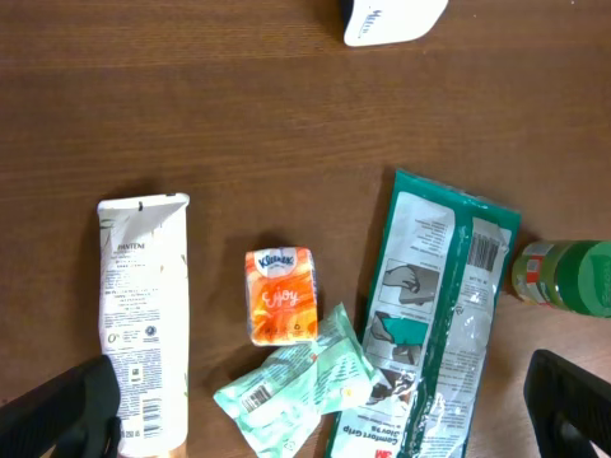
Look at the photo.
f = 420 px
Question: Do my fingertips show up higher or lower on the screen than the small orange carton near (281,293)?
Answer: Lower

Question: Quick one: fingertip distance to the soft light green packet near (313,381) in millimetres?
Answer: About 252 mm

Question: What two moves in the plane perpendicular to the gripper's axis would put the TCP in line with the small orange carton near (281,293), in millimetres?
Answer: Left: 34 mm, down: 118 mm

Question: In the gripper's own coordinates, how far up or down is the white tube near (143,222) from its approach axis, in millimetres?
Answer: Down: 59 mm

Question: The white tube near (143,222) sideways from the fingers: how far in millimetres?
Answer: Left: 137 mm

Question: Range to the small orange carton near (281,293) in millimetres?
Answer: About 330 mm

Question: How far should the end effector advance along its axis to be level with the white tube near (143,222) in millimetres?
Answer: About 211 mm

